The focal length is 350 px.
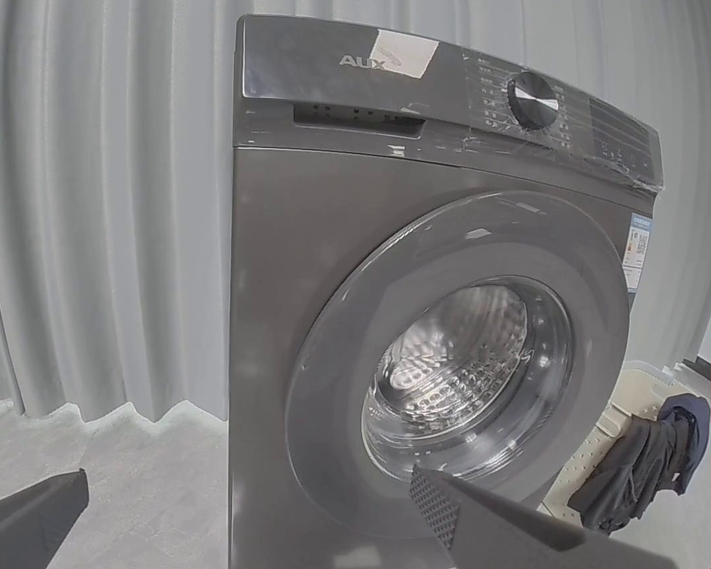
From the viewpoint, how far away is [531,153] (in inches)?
14.33

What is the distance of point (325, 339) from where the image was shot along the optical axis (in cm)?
32.3

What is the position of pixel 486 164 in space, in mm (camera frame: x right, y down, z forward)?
(137, -119, 353)

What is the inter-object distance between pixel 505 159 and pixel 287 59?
23.4 centimetres

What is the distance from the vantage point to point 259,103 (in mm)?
269

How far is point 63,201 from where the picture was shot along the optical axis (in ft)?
2.01

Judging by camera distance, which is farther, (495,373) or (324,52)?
(495,373)

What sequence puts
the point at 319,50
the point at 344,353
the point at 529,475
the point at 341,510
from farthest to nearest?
the point at 529,475
the point at 341,510
the point at 344,353
the point at 319,50

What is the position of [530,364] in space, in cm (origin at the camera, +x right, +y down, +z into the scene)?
(27.0, 11.5, 52.2)

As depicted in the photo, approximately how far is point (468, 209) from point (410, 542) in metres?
0.54

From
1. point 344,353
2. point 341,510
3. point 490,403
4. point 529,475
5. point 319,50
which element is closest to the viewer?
point 319,50

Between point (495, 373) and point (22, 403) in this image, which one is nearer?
point (495, 373)

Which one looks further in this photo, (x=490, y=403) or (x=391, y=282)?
(x=490, y=403)

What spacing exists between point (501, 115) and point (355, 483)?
0.44 m

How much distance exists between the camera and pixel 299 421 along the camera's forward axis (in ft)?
1.12

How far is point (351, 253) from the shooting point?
342 millimetres

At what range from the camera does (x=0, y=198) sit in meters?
0.53

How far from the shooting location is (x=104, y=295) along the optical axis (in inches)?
29.36

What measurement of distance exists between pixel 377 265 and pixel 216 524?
0.67m

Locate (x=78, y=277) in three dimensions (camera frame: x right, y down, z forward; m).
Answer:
(-0.676, -0.026, 0.679)

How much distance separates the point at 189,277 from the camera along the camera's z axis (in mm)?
801

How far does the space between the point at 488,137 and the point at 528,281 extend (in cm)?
16.7

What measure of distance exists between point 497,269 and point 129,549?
79.6 cm
